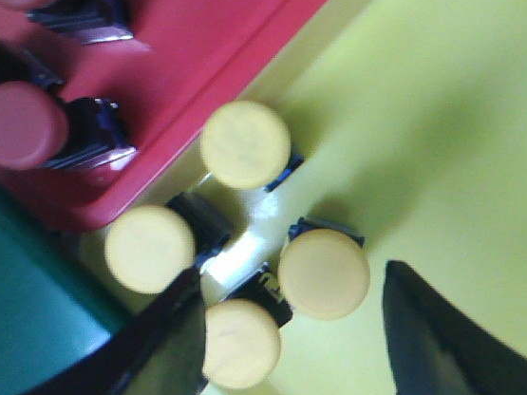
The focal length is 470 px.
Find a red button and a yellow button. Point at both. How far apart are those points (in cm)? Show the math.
Red button: at (28, 122), depth ≈ 20.0 cm
Yellow button: at (151, 238), depth ≈ 19.9 cm
Offset across the image ≈ 7.1 cm
Depth offset = 20.0 - 19.9 = 0.1 cm
Straight-line distance = √(offset across the image² + depth offset²) = √(7.1² + 0.1²) = 7.1 cm
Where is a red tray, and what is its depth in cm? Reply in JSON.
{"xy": [214, 17], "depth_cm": 27.1}
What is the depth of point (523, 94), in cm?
25.9
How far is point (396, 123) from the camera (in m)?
0.265
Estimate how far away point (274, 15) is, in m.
0.240
